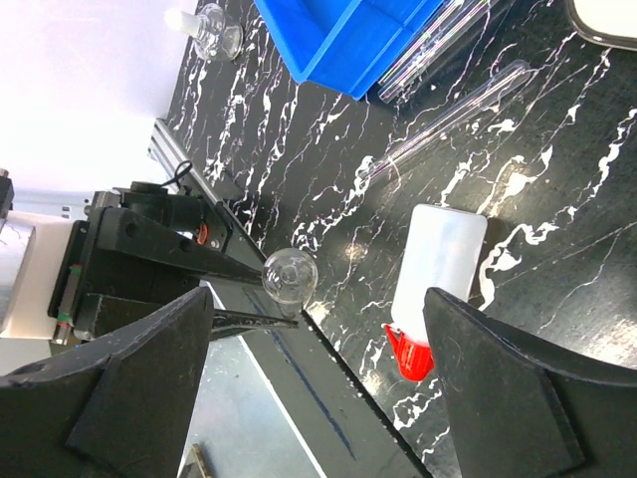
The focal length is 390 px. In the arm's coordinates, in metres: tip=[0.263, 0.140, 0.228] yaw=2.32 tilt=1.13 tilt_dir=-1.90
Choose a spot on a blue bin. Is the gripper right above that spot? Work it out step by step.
Blue bin: pixel (339, 45)
Where the gripper would land: (521, 277)
Error right in the picture: about -0.120 m
Error up in the picture: about 0.206 m
Picture right, in the arm's axes = (cos(yaw), sin(yaw)) = (cos(2.32), sin(2.32)) = (-0.681, 0.732)
Picture up, in the arm's axes = (-sin(yaw), cos(yaw)) = (-0.732, -0.681)
Move = error right * picture right + error up * picture up = -0.120 * (-0.681, 0.732) + 0.206 * (-0.732, -0.681) = (-0.069, -0.228) m
Goal = tip + move = (0.263, 0.140) + (-0.069, -0.228) = (0.194, -0.088) m
Distance to move = sqrt((-0.069)^2 + (-0.228)^2) = 0.238 m
Lined up (within 0.02 m)? 0.238 >= 0.02, so no
